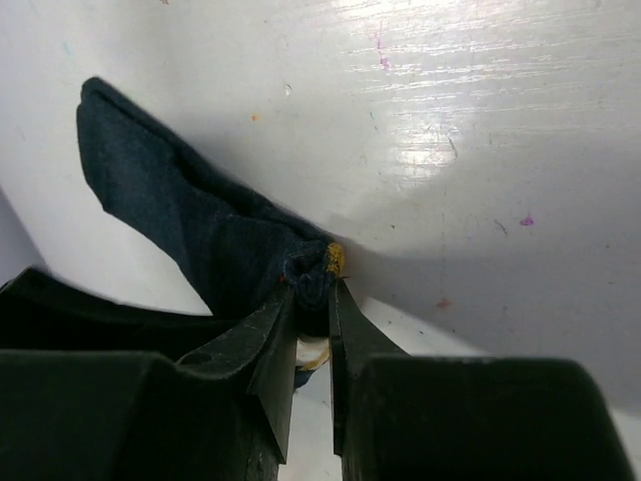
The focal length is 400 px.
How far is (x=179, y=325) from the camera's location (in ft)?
0.589

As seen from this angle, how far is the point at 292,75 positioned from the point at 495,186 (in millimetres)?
70

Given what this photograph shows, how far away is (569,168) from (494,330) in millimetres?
55

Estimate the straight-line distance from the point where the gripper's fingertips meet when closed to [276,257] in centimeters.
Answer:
2.2

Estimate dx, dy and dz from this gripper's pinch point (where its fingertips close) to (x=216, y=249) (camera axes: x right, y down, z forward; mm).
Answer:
(-45, -14, 29)

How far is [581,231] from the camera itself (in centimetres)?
9.2

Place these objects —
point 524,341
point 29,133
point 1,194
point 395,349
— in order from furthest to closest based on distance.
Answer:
point 1,194, point 29,133, point 524,341, point 395,349

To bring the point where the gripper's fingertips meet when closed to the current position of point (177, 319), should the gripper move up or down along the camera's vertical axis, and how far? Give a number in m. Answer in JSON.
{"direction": "down", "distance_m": 0.019}

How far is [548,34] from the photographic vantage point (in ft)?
0.256

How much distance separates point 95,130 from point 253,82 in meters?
0.132

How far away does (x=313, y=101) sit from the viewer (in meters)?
0.123

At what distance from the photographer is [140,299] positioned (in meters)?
0.342

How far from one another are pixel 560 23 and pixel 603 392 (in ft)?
0.312

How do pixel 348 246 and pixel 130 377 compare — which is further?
pixel 348 246

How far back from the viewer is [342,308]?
0.109 m

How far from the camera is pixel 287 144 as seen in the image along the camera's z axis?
139 mm

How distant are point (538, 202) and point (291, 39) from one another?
83 mm

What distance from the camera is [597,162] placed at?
83 millimetres

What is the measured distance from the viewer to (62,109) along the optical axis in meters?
0.252

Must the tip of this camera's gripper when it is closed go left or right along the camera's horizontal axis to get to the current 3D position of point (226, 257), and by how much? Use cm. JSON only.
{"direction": "left", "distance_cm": 4.0}

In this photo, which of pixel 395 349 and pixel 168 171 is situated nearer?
pixel 395 349

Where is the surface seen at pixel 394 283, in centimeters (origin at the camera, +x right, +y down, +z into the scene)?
(2.3, 1.6, 13.8)

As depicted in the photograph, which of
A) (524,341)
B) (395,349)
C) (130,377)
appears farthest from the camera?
(524,341)

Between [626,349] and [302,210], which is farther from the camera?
[302,210]

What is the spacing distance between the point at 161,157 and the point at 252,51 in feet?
0.276

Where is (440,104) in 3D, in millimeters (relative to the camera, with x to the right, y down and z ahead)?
(28, -34, 99)

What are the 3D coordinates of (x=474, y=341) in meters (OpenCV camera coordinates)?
(0.048, 0.034, 0.128)
